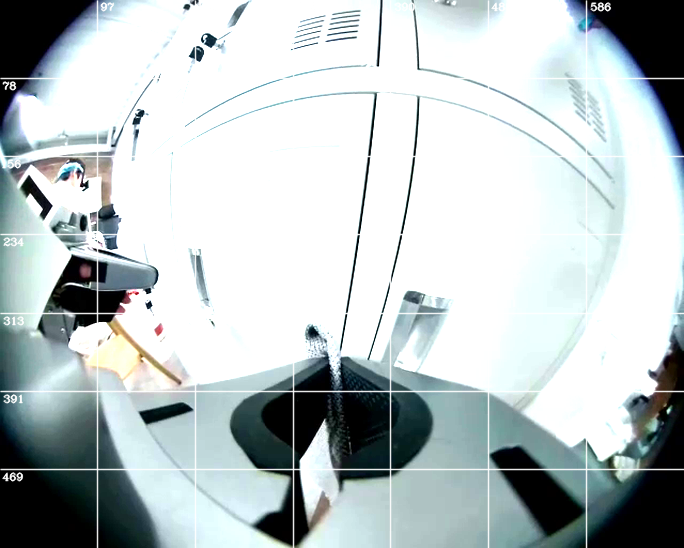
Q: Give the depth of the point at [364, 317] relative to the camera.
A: 0.149 m
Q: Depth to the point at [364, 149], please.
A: 0.101 m
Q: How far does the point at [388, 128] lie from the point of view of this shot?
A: 0.092 m
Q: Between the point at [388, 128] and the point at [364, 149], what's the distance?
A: 0.024 m
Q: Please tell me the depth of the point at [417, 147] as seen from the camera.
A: 0.092 m
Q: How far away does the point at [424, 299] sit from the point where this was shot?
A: 0.129 m
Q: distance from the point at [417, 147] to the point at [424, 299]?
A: 0.120 m
